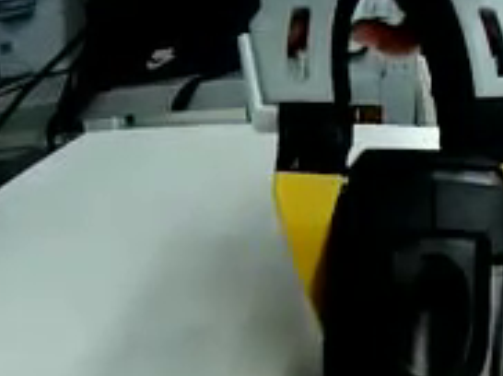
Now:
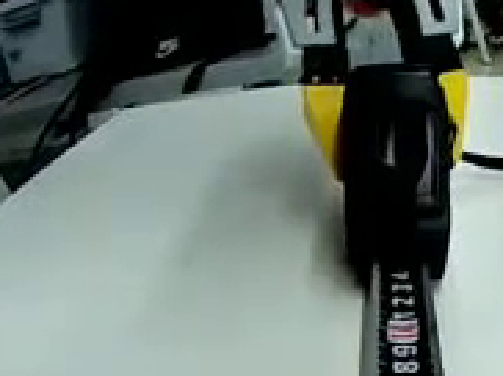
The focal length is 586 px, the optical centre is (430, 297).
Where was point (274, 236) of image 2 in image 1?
out of view
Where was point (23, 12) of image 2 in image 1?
[17, 2]
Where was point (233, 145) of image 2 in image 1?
[194, 205]
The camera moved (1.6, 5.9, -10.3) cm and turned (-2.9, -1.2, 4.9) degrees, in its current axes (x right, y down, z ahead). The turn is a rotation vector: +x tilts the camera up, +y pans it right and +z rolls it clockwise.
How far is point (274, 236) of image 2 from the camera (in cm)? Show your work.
In image 1: out of view, so can't triangulate
Depth by eye ≈ 29.4 cm
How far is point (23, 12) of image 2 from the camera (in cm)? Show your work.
In image 1: (17, 2)
Lens distortion: too large to triangulate
Depth by eye ≈ 108.3 cm
